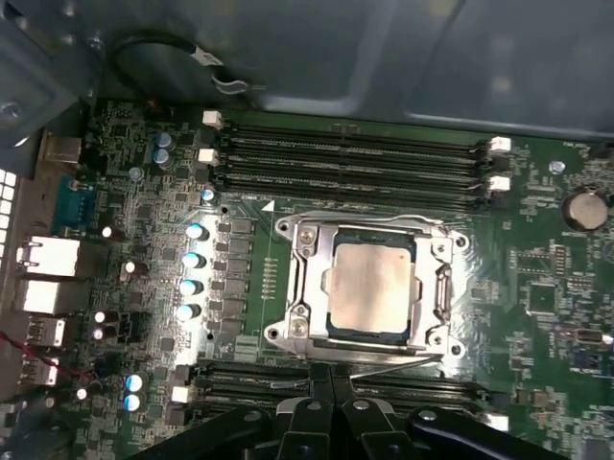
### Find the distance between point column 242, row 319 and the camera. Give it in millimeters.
194

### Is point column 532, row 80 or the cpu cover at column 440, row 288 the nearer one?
point column 532, row 80

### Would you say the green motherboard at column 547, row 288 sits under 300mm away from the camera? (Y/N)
Y

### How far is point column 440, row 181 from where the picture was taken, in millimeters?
203

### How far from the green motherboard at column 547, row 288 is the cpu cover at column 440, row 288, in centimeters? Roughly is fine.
6

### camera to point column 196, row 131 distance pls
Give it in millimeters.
208

